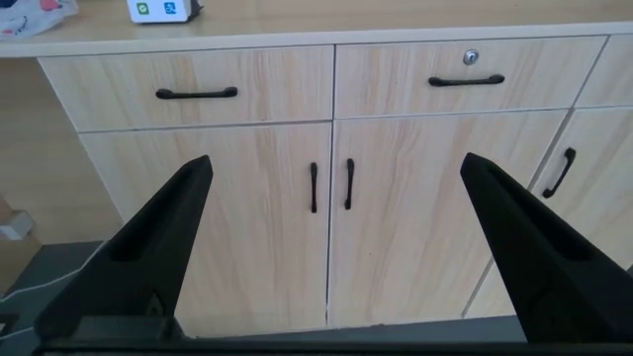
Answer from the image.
Not the pixel distance, the real one: how far is the cabinet doors seen at 331,198 from pixel 56,124?
1) 222.3 inches
2) 68.8 inches
3) 38.2 inches
4) 123.6 inches
3) 38.2 inches
Not the pixel distance, the real one: how far is pixel 503,237 from pixel 110,306?
1) 11.4 inches
2) 19.3 inches
3) 6.7 inches
4) 4.0 inches
4) 4.0 inches
Not the pixel distance, the real one: how far is pixel 388,44 from pixel 607,214?
1) 31.5 inches
2) 16.7 inches
1) 31.5 inches
Not the pixel distance, the real one: how far is pixel 316,299 from pixel 377,121?
1) 25.5 inches
2) 6.9 inches
3) 13.3 inches
1) 25.5 inches
Check which of pixel 388,44 and the cabinet doors seen at 331,198 is farther from the camera.
1) pixel 388,44
2) the cabinet doors seen at 331,198
2) the cabinet doors seen at 331,198
Let me know the depth of pixel 503,237.
1) 3.7 inches
2) 2.0 inches
1) 3.7 inches
Which of these is closer to the viewer: pixel 56,124 or pixel 377,121?
1) pixel 56,124
2) pixel 377,121
2) pixel 377,121
